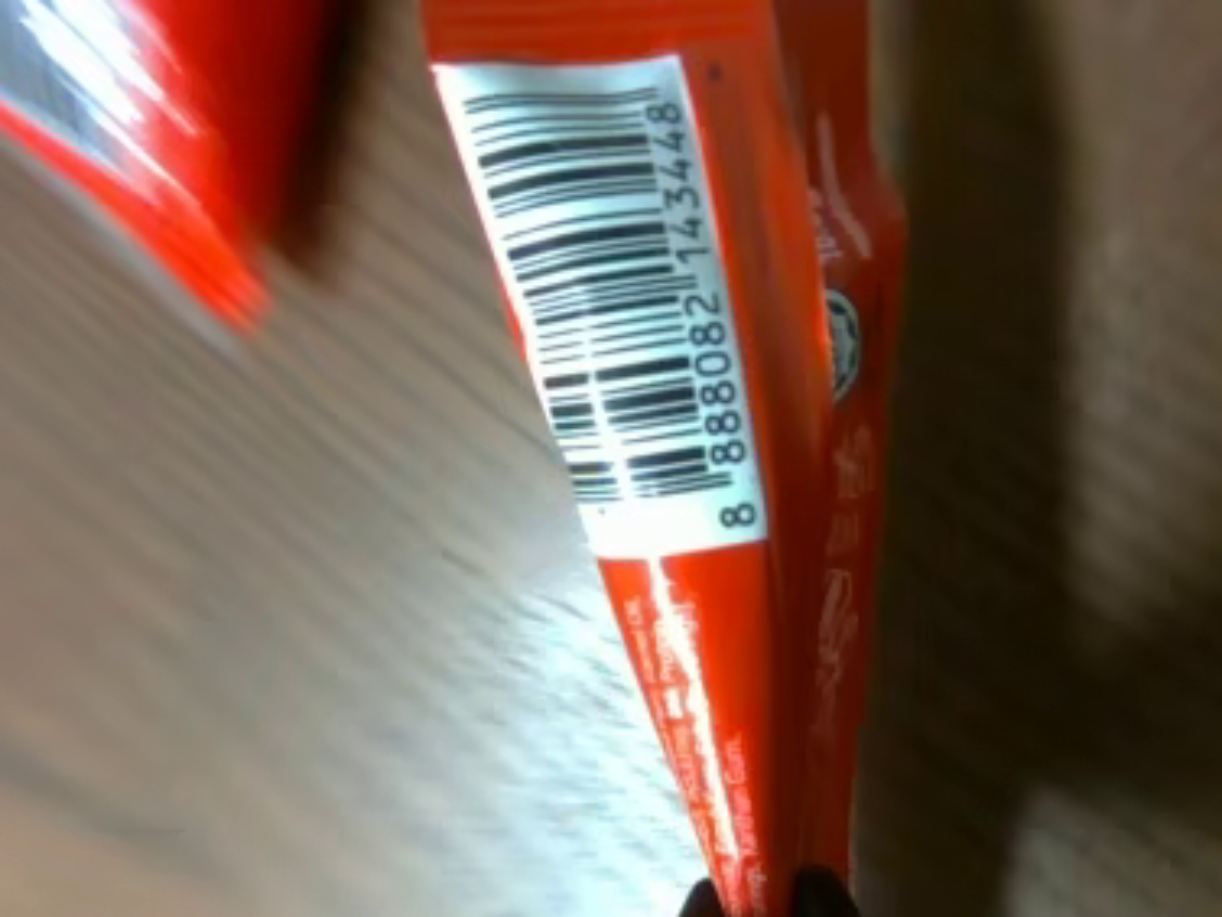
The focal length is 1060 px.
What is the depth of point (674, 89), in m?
0.066
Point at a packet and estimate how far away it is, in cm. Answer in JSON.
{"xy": [635, 105], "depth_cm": 6.6}
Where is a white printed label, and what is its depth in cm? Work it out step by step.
Location: (576, 131)
Endpoints: (557, 66), (692, 552)
Size in pixels = √((692 - 557)² + (552 - 66)²) = 504 px
Physical size ≈ 3.2 cm
Depth = focal length × physical size / size in pixels = 1060 × 3.2 / 504 = 6.7 cm
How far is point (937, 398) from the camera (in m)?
0.103
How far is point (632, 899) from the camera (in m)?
0.128
